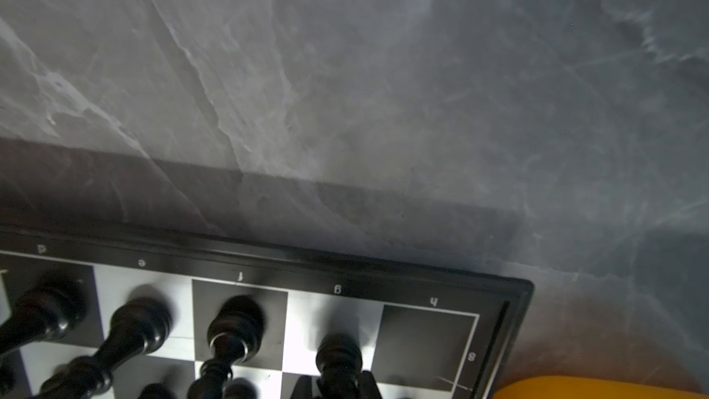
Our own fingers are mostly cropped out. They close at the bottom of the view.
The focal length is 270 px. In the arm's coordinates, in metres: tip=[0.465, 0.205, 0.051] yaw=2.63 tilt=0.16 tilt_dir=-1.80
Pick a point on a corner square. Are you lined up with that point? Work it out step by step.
Corner square: pixel (421, 337)
Going straight down, the gripper lands at: (330, 386)
Gap right in the image ~ 0.034 m
Gap up in the image ~ 0.009 m
Image right, in the arm's axes = (cos(yaw), sin(yaw)) = (cos(2.63), sin(2.63)) = (-0.872, 0.490)
Image up, in the arm's axes = (-sin(yaw), cos(yaw)) = (-0.490, -0.872)
Move = gap right * image right + gap up * image up = 0.034 * (-0.872, 0.490) + 0.009 * (-0.490, -0.872) = (-0.034, 0.009) m
New position = tip + move = (0.465, 0.205) + (-0.034, 0.009) = (0.431, 0.214) m
Distance to move = sqrt((-0.034)**2 + 0.009**2) = 0.035 m
Lined up (within 0.02 m)? 0.035 >= 0.02, so no
